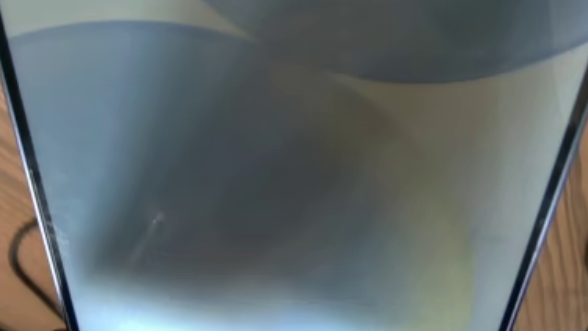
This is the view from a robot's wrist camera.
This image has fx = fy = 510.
Input: The spot at pixel x=414, y=267 from the spot at pixel x=259, y=232, distance?
[A] 0.5in
[B] 0.9in
[C] 0.2in
Output: B
Input: What's the range from the camera to the spot at pixel x=378, y=185?
[A] 2.8in
[B] 1.4in
Output: A
Input: What's the depth to the spot at pixel x=543, y=134?
[A] 4.4in
[B] 2.7in
Output: B
Input: What's the straight distance from the spot at pixel x=267, y=203 over to the spot at pixel x=378, y=185, in inches?
Output: 0.6in
Input: Distance of the spot at pixel x=267, y=203 from camera < 6in?
[A] No
[B] Yes
Output: B
Input: Measure the spot at pixel x=527, y=76 to the spot at pixel x=543, y=134, straight line. Answer in inches.
Output: 0.3in
Input: Please tell me the depth of the spot at pixel x=76, y=50 as seen from the camera.
[A] 2.4in
[B] 3.3in
Output: A
